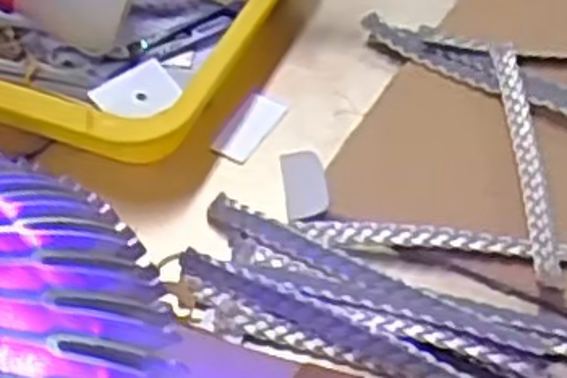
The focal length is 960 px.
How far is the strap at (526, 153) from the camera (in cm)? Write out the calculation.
Edges: (503, 44), (553, 289)
Physical span ~ 13.3 cm
Span in the image = sqrt((553 - 503)**2 + (289 - 44)**2) = 250 px
Depth = focal length * physical span / span in the image = 960 * 13.3 / 250 = 51.1 cm
